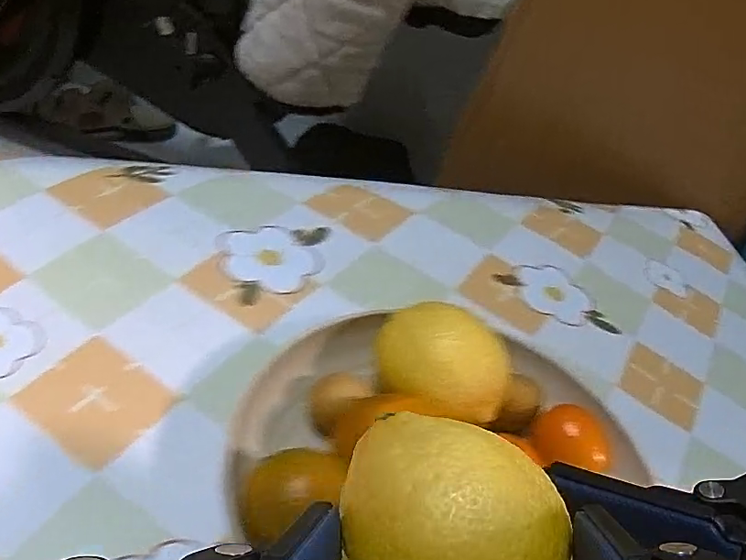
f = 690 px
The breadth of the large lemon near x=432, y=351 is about 59 millimeters.
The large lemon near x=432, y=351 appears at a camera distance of 283 millimeters.
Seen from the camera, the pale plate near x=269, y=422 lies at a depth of 276 millimeters.
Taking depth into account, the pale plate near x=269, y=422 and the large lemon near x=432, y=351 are 74 millimeters apart.
